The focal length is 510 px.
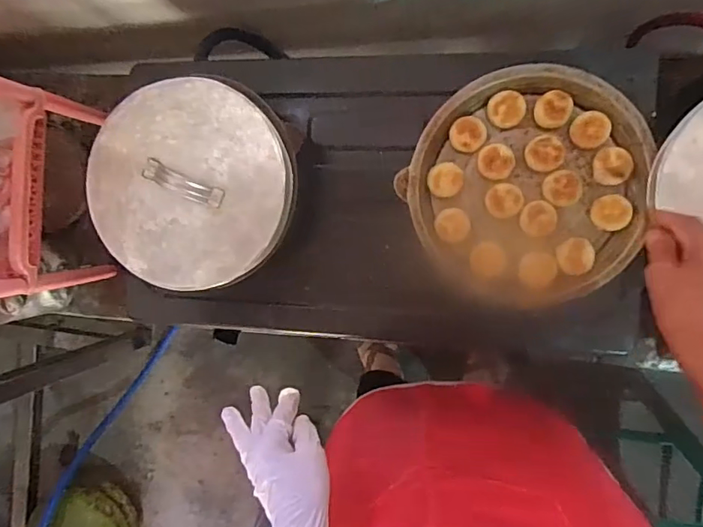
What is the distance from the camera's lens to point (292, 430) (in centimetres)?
49.6

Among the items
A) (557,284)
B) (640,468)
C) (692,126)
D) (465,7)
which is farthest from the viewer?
(640,468)

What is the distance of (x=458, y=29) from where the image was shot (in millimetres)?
978

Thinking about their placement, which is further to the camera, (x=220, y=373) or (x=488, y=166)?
(x=220, y=373)

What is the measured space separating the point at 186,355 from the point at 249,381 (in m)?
0.172

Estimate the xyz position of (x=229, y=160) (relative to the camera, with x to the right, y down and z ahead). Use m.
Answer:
(-0.147, -0.123, 0.612)

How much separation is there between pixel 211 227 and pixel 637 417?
1018 millimetres

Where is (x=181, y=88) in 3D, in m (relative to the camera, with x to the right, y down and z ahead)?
(-0.205, -0.211, 0.610)

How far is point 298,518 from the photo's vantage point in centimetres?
43.3

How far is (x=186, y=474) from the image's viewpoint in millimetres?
1288

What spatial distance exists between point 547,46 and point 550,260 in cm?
56.9

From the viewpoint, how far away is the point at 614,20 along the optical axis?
0.926 metres

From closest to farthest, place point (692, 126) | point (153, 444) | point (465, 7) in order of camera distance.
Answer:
point (692, 126)
point (465, 7)
point (153, 444)

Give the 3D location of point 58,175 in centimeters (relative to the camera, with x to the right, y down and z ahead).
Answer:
(-49.4, -14.8, 85.0)

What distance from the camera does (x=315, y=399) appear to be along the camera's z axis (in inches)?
50.95

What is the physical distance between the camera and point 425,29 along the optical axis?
97.5cm

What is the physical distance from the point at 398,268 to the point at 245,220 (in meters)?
0.600

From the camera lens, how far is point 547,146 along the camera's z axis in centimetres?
58.3

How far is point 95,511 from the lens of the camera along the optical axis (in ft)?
3.751

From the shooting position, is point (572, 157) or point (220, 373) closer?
point (572, 157)

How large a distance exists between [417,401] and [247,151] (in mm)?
448

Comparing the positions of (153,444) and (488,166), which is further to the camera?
(153,444)

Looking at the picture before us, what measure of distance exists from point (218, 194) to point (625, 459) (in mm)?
1056
